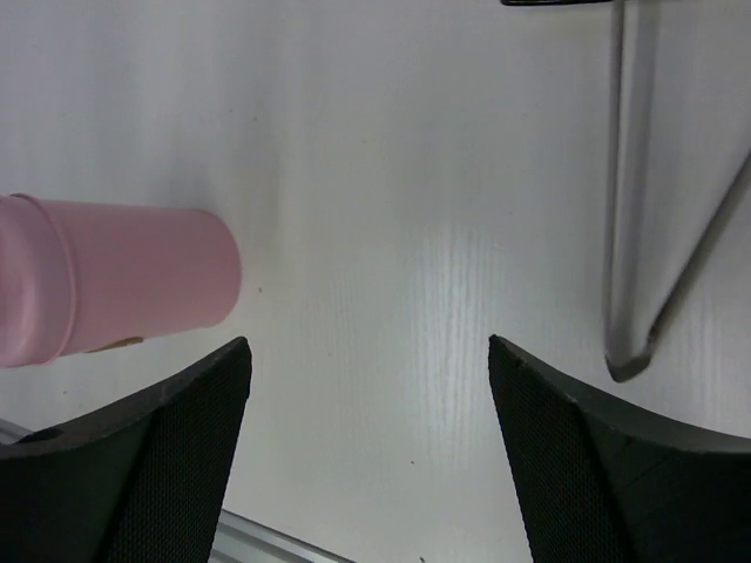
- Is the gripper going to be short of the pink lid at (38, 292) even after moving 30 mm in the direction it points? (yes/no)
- Yes.
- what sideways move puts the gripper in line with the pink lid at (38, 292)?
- That's 176 mm left.
